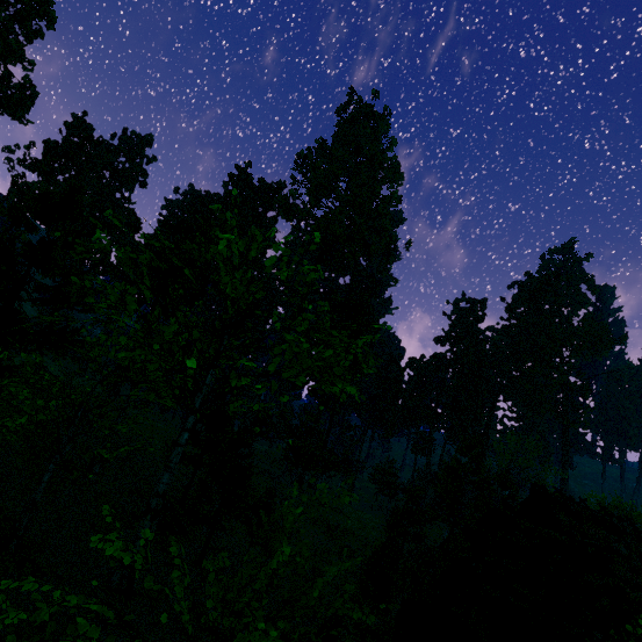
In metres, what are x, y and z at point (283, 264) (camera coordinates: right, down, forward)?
(-1.20, -1.78, 11.75)

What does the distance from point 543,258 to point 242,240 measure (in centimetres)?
7834

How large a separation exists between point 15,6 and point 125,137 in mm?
18482

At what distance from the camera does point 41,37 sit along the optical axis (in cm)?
3007

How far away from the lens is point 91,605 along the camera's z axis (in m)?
3.51

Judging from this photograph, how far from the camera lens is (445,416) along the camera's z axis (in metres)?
62.1

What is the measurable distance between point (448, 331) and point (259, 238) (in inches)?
2096

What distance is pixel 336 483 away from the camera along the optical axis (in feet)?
220

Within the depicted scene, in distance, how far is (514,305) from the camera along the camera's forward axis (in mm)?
63137

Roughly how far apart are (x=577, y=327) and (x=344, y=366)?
202 feet

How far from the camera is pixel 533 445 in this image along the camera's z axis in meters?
56.0

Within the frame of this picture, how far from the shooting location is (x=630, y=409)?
7805 centimetres

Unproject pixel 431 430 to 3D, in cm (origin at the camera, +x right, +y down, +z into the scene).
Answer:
(1704, 1704, 5794)

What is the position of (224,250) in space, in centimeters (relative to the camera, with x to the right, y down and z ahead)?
(-305, -221, 1163)

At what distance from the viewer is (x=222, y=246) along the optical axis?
1149 cm

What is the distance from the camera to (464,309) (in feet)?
214

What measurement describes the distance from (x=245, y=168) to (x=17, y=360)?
37.1 m

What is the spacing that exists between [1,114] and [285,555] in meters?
43.6
